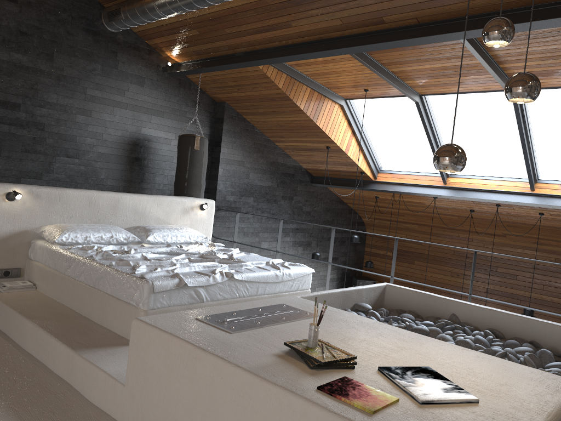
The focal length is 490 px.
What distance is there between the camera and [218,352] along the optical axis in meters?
2.15

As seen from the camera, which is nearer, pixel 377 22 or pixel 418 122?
pixel 377 22

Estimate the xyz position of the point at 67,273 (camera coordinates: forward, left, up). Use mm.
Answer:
(3978, 1743, -526)

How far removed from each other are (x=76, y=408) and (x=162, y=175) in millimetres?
4902

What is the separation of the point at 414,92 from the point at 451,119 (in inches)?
28.9

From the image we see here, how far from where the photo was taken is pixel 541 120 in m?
6.31

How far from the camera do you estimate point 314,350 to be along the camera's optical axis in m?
2.22

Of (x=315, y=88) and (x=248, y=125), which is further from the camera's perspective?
(x=248, y=125)

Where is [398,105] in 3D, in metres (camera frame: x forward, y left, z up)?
(7.41, -1.80, 1.59)

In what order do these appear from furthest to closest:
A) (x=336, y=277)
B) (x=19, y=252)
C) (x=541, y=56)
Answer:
(x=336, y=277) → (x=541, y=56) → (x=19, y=252)

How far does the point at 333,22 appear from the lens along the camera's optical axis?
4.98 meters

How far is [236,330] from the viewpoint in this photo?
8.17 feet

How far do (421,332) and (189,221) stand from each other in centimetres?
331

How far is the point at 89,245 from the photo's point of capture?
170 inches

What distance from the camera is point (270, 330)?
258cm

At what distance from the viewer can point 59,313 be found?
3.70m

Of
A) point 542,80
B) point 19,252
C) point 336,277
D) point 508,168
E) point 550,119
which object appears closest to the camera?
point 19,252

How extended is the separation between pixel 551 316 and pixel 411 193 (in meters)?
3.45

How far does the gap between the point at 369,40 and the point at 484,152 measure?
324cm

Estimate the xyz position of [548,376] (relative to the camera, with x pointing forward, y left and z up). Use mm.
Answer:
(2311, -1276, -793)

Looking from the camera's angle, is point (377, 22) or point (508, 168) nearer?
point (377, 22)

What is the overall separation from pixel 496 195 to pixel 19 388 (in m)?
6.65

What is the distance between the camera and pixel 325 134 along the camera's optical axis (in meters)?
7.59
